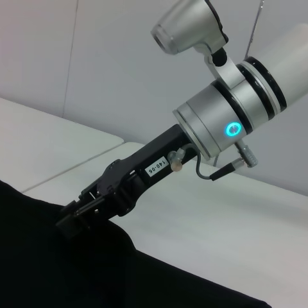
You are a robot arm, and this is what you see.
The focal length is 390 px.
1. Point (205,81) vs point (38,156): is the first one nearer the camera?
no
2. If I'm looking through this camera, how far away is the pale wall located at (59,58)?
91.6 cm from the camera.
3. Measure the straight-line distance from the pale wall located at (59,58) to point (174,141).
~59.6 cm
